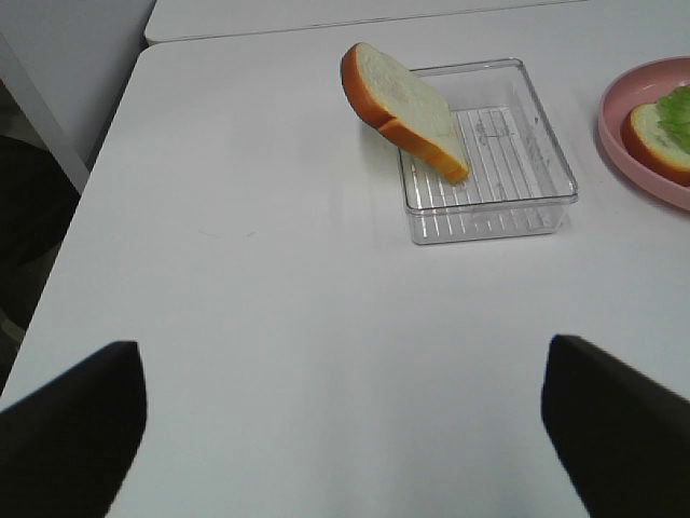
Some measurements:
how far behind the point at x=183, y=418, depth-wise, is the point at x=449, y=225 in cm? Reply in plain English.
Along the optical axis, the point at x=449, y=225 is offset behind the point at x=183, y=418 by 6.6 cm.

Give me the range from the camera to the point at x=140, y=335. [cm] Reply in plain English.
The range from the camera to the point at x=140, y=335 is 41.4 cm.

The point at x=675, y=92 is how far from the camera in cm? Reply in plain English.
As far as I can tell, the point at x=675, y=92 is 48.2 cm from the camera.

